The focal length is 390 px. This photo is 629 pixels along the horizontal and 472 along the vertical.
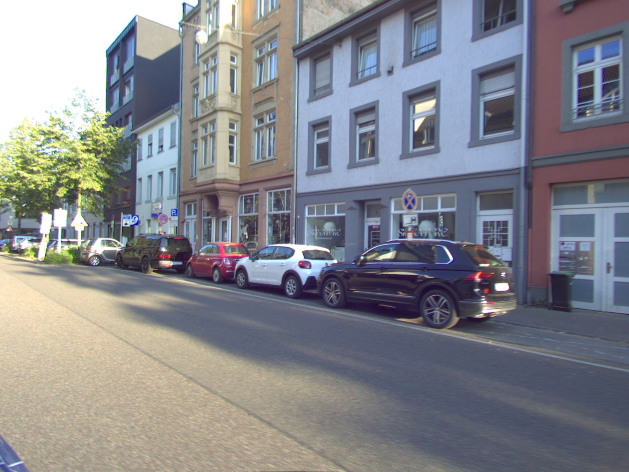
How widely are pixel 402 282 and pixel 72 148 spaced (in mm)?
23072

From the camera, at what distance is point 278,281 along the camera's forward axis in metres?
11.1

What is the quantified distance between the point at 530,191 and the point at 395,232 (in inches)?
180

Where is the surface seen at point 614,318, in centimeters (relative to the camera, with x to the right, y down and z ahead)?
(693, 184, 946)

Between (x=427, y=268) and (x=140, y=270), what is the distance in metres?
13.3

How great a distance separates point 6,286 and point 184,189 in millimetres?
14568

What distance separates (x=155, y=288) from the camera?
12.3m

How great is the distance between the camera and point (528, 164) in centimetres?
1062

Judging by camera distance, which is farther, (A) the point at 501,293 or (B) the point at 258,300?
(B) the point at 258,300

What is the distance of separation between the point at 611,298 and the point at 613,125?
3.89m

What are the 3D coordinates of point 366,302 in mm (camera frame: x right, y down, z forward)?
(1115, 1386, 8519)

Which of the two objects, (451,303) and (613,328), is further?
(613,328)

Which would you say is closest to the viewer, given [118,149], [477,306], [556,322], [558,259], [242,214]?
[477,306]

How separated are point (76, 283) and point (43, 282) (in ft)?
3.93

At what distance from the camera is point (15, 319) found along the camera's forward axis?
7.15 metres

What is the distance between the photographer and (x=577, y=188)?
10131mm

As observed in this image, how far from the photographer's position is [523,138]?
1061 centimetres

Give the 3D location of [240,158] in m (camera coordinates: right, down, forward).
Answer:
(-3.94, -3.98, 20.51)

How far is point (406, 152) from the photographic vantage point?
13.4 metres

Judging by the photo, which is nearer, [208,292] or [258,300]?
[258,300]

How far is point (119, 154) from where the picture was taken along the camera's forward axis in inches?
990

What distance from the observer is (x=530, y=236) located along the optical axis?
10.5m

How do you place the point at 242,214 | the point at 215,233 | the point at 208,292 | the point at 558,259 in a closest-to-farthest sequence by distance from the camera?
1. the point at 558,259
2. the point at 208,292
3. the point at 242,214
4. the point at 215,233
